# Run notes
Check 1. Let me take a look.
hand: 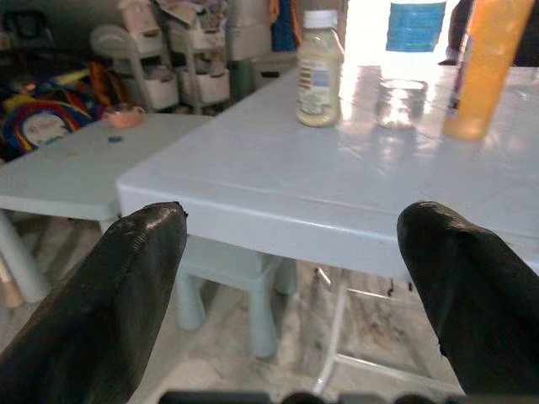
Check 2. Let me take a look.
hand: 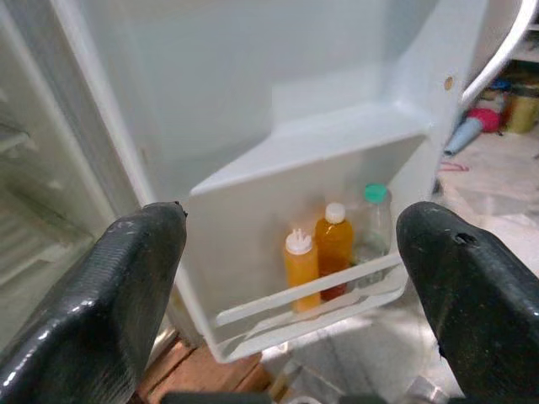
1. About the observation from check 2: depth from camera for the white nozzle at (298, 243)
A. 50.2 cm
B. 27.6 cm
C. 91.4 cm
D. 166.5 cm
A. 50.2 cm
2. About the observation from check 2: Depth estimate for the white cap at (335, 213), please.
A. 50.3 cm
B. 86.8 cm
A. 50.3 cm
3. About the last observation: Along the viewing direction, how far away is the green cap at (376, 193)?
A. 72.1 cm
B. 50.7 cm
B. 50.7 cm
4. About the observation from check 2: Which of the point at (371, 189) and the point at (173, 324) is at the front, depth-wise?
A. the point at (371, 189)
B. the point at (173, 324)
A. the point at (371, 189)
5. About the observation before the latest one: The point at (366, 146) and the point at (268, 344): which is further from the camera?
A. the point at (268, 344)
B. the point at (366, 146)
A. the point at (268, 344)
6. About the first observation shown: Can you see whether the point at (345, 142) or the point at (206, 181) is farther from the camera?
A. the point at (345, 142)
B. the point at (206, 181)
A. the point at (345, 142)
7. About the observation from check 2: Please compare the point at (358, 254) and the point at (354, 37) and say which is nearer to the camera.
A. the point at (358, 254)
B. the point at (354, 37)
B. the point at (354, 37)
